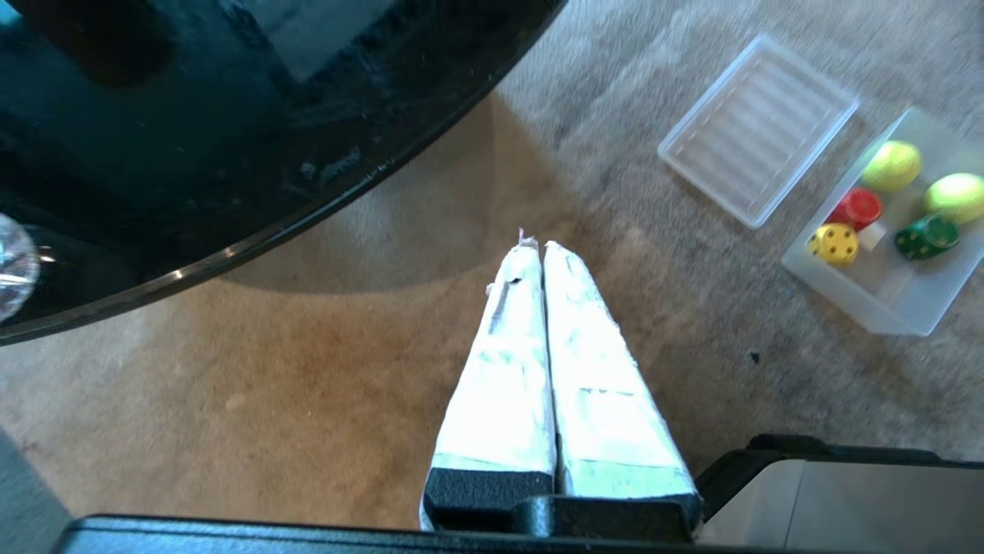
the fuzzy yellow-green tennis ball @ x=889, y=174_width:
62 millimetres.
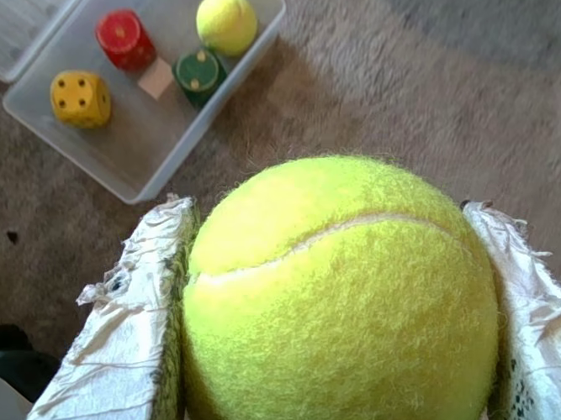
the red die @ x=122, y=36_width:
50 millimetres.
